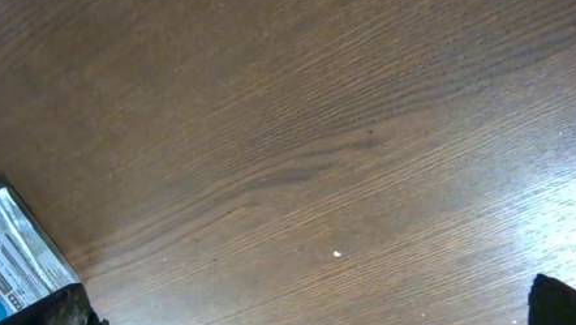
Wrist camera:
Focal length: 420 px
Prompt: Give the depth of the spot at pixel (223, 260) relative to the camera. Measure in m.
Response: 0.319

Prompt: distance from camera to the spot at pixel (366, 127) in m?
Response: 0.274

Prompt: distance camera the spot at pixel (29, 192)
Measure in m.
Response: 0.328

